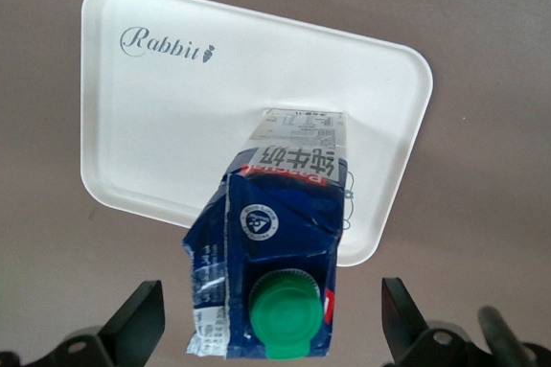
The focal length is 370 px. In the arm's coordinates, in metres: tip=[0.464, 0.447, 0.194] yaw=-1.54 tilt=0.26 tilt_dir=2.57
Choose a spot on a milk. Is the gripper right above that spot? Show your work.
Milk: pixel (277, 245)
Spot straight below the gripper: (272, 284)
Offset right in the image ~ 0.002 m
Offset up in the image ~ 0.020 m
Image right, in the arm's axes = (cos(yaw), sin(yaw)) = (cos(-1.54), sin(-1.54)) = (0.031, -1.000)
Image up, in the arm's axes = (-sin(yaw), cos(yaw)) = (1.000, 0.031)
Move = offset right * image right + offset up * image up = 0.002 * (0.031, -1.000) + 0.020 * (1.000, 0.031) = (0.020, -0.001) m
New position = tip + move = (0.464, 0.447) + (0.020, -0.001) = (0.484, 0.446) m
Length of the move = sqrt(0.020**2 + (-0.001)**2) = 0.02002 m
Lined up (within 0.02 m)? 0.02002 >= 0.02, so no
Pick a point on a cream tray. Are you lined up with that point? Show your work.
Cream tray: pixel (161, 129)
Spot straight below the gripper: (272, 284)
Offset right in the image ~ -0.150 m
Offset up in the image ~ 0.013 m
Image right, in the arm's axes = (cos(yaw), sin(yaw)) = (cos(-1.54), sin(-1.54)) = (0.031, -1.000)
Image up, in the arm's axes = (-sin(yaw), cos(yaw)) = (1.000, 0.031)
Move = offset right * image right + offset up * image up = -0.150 * (0.031, -1.000) + 0.013 * (1.000, 0.031) = (0.008, 0.150) m
New position = tip + move = (0.464, 0.447) + (0.008, 0.150) = (0.472, 0.597) m
Length of the move = sqrt(0.008**2 + 0.150**2) = 0.150 m
Lined up (within 0.02 m)? 0.150 >= 0.02, so no
